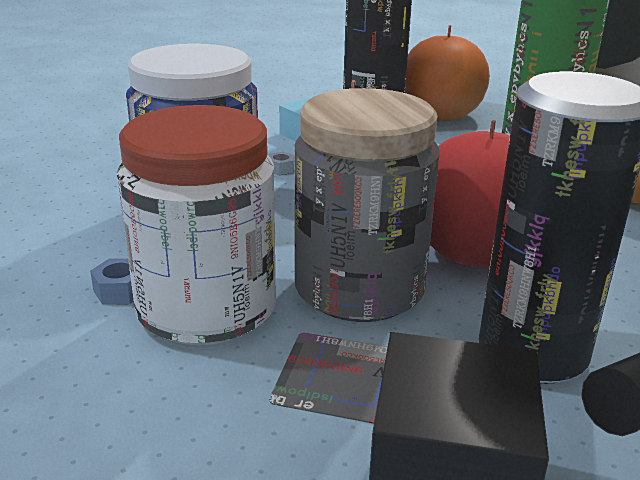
camera-to-can @ (561, 217) distance (cm) = 28.7
pixel (173, 231) or the block @ (458, 412) nearer camera = block @ (458, 412)
3D distance between the block @ (458, 412) and pixel (446, 100) (cm) = 41.4
the nut @ (110, 286) distance from lens (cm) = 37.6
range to the jar @ (364, 202) (cm) = 33.2
Euclidean the can @ (561, 217)–the nut @ (110, 286) (cm) = 22.8
